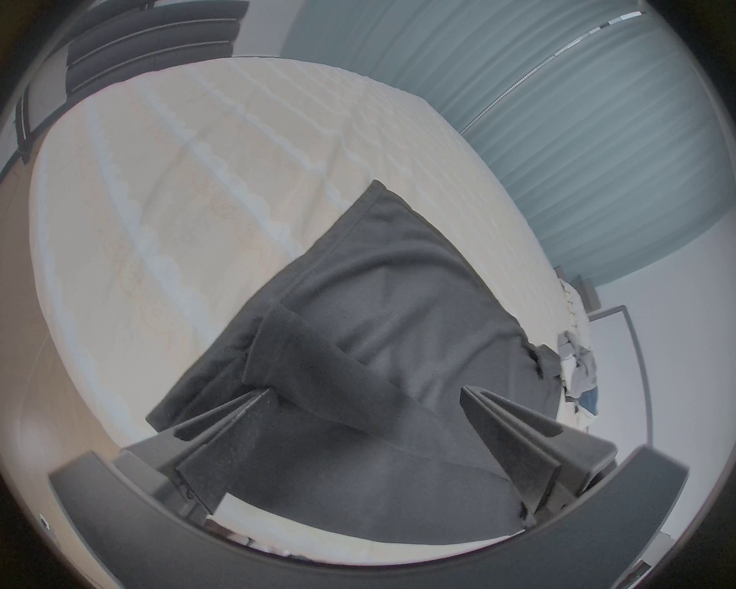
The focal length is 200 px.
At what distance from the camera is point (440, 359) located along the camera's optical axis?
167mm

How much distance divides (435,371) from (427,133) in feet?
2.053

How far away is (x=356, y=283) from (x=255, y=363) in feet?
0.285

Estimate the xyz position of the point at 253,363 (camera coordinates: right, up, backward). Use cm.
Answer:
(-6.0, -3.6, -9.3)

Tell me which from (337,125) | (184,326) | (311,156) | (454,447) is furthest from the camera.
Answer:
(337,125)

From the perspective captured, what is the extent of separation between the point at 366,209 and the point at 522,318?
37.4cm

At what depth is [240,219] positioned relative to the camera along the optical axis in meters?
0.122

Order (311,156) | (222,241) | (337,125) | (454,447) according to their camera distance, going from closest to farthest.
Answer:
(222,241) → (454,447) → (311,156) → (337,125)

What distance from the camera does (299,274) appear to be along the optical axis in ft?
0.426

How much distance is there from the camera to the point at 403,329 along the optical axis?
0.154m

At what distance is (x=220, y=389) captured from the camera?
82mm

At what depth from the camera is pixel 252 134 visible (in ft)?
0.493

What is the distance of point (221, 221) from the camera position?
114 mm

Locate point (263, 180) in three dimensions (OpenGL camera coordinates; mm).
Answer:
(-87, 96, -141)

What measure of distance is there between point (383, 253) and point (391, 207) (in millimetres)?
68

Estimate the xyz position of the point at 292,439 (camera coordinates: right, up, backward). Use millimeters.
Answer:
(-42, -81, -93)

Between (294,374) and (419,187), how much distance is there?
0.295 m

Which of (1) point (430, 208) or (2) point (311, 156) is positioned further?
(1) point (430, 208)

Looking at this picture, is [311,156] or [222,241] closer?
[222,241]

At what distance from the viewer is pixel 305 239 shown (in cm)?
14.5

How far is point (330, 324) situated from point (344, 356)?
0.075 ft

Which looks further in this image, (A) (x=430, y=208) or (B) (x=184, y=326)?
(A) (x=430, y=208)

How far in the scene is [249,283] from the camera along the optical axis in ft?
0.373
